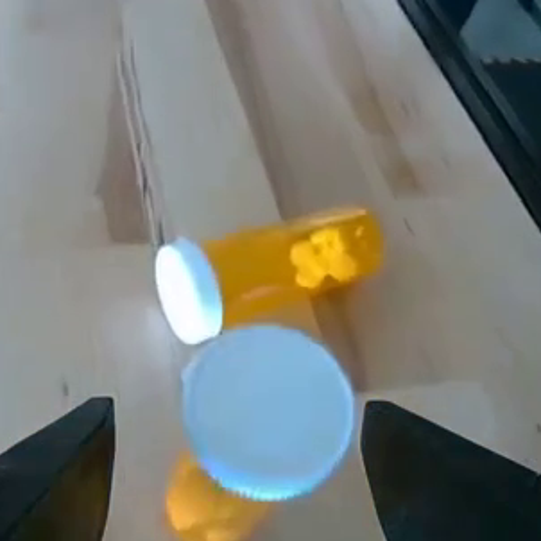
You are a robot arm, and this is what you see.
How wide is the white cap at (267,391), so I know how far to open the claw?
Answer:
Best guess: 2.5 centimetres.
